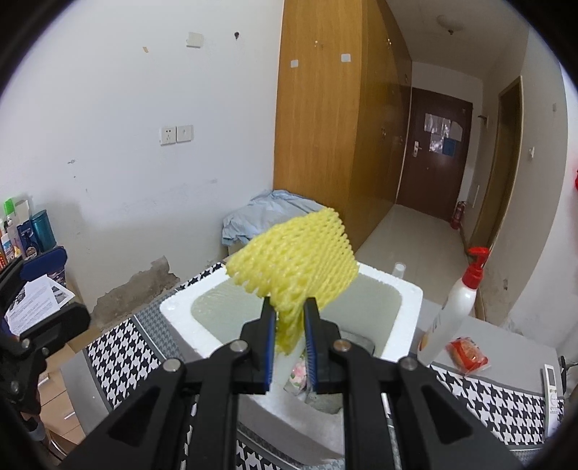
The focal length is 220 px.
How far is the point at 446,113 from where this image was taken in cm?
226.4

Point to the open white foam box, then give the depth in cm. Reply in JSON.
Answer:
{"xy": [409, 300], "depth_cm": 17.7}

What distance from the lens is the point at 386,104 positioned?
1474 millimetres

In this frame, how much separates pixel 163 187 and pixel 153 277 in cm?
47.5

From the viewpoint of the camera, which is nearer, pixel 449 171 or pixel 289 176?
pixel 289 176

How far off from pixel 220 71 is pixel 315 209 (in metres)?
1.006

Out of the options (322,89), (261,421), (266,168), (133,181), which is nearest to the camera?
(261,421)

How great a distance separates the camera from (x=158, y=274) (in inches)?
41.06

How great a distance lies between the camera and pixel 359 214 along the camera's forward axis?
1.692 meters

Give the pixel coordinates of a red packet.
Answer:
(468, 355)

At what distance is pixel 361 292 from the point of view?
0.717ft

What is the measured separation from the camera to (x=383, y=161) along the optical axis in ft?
6.071

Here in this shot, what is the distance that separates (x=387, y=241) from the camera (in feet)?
7.292

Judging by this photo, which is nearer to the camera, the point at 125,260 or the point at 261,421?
the point at 261,421

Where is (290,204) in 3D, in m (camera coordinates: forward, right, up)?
(1.424, 0.007, 0.268)

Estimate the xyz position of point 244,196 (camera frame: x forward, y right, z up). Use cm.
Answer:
(141.1, -29.1, 32.3)

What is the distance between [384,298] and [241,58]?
1392 millimetres

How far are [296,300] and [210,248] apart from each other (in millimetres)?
1300

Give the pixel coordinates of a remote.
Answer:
(552,383)

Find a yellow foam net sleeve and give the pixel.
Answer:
(294,259)

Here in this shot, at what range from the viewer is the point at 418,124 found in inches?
103.30
